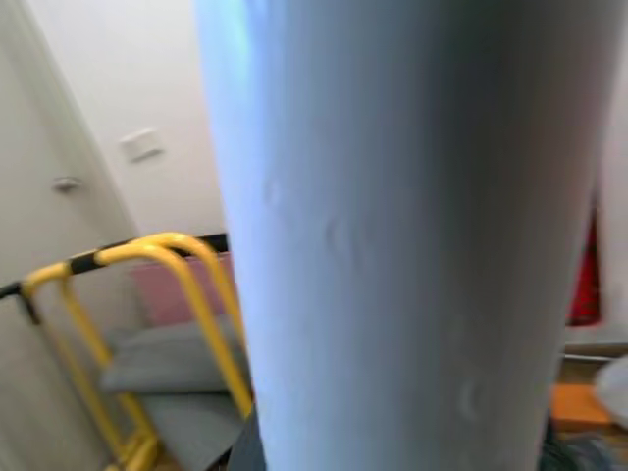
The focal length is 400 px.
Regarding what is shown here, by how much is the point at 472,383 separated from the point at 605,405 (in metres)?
1.088

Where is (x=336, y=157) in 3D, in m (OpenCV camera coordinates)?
(0.002, -0.007, 0.039)

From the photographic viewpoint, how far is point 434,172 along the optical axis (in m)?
0.038

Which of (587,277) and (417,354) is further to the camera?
(587,277)

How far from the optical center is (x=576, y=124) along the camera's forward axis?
0.039 meters

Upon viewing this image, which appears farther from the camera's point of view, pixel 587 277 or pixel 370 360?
pixel 587 277

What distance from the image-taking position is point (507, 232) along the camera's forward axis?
40 millimetres

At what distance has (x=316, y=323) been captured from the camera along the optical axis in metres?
0.045

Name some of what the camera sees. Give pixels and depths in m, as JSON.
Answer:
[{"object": "pale cylinder", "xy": [413, 235], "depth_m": 0.040}]

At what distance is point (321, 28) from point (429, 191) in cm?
1.9

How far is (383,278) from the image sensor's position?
4.2 centimetres

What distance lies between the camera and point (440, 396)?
0.045 metres

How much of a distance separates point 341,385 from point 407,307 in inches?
0.52

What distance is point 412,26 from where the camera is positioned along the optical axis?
0.114 ft

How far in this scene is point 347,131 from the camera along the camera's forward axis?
3.8 cm

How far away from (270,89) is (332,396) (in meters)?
0.036

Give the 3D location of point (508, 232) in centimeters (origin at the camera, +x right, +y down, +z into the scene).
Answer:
(2.0, 0.0, 4.0)
